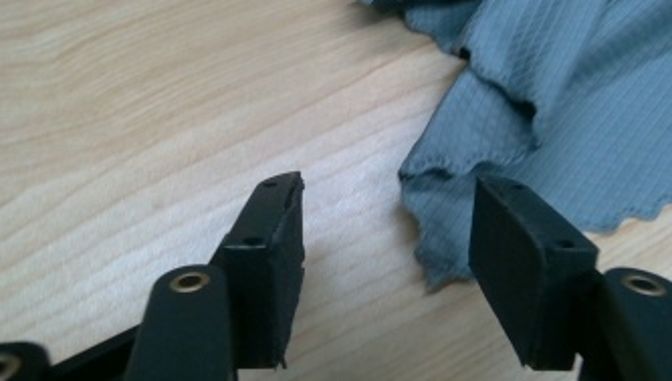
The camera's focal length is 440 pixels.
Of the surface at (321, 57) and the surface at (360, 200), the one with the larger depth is the surface at (321, 57).
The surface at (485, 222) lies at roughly 0.088 m from the camera.
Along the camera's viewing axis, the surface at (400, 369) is 0.104 m out.
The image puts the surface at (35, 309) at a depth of 0.113 m.
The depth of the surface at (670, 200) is 0.120 m.
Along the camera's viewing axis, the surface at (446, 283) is 0.112 m out.
